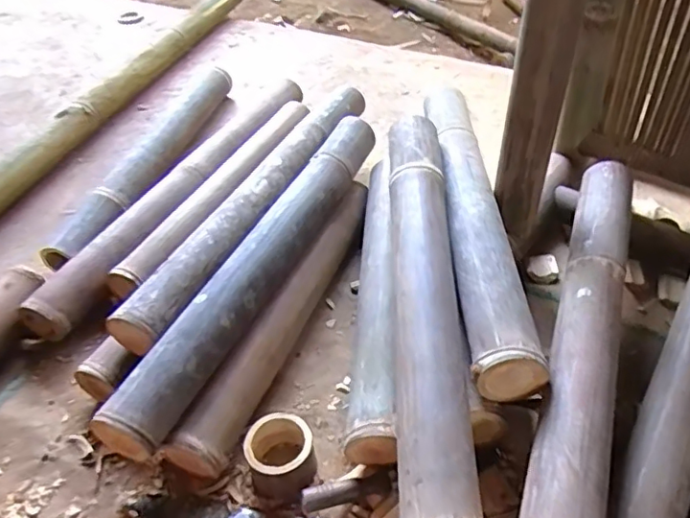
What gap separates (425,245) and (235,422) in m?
0.318

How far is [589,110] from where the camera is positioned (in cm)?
90.0

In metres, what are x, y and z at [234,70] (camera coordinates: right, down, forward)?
(-0.271, -0.463, 1.398)

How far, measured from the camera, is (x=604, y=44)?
0.815 meters

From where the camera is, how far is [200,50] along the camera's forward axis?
1.446 metres

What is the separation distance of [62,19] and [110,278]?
1.112 meters

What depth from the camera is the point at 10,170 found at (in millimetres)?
1053

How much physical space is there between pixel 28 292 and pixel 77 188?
0.304 meters

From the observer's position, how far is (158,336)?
2.215 ft

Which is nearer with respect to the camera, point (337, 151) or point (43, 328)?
point (43, 328)

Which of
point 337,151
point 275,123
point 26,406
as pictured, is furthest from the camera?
point 275,123

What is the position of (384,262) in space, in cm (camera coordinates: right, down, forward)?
(5.5, 0.5, 76.5)

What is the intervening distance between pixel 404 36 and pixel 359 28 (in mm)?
184

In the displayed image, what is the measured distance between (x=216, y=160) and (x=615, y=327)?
2.412ft

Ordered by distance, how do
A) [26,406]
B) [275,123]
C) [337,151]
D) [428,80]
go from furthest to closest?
1. [428,80]
2. [275,123]
3. [337,151]
4. [26,406]

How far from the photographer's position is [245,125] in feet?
3.634

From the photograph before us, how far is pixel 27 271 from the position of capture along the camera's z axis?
0.836m

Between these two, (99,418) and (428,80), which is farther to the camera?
(428,80)

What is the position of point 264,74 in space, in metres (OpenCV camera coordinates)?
(-0.196, -0.449, 1.379)

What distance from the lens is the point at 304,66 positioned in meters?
1.427

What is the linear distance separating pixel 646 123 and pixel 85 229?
0.910m

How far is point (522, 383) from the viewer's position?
23.64 inches
